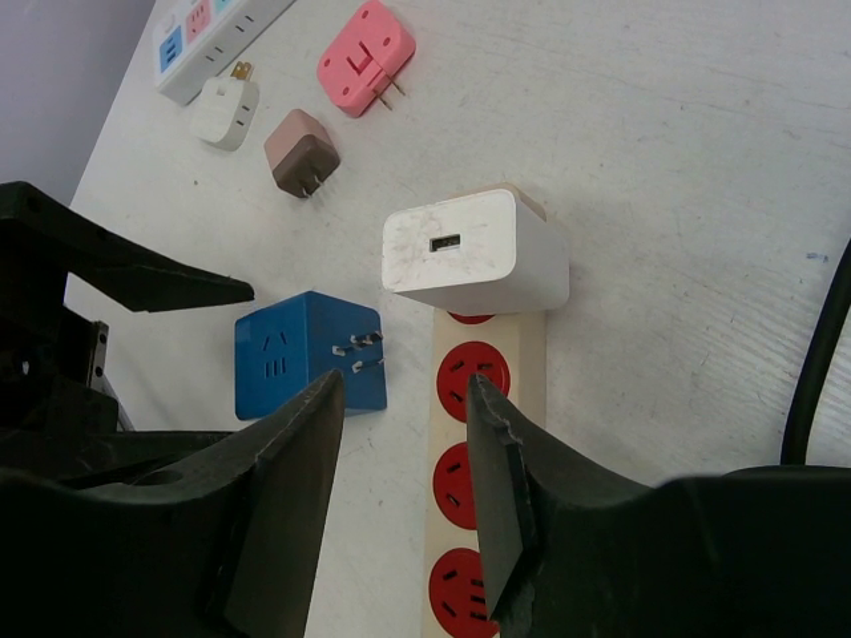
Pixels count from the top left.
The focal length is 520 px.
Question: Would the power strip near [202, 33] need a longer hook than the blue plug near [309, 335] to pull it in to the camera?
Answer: yes

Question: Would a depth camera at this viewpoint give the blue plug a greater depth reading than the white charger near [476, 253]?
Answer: yes

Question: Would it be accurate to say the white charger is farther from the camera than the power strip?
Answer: no

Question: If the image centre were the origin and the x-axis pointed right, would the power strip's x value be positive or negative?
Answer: negative

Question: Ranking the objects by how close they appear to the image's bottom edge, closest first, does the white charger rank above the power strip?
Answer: yes

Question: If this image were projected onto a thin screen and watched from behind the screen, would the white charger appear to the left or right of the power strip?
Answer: left

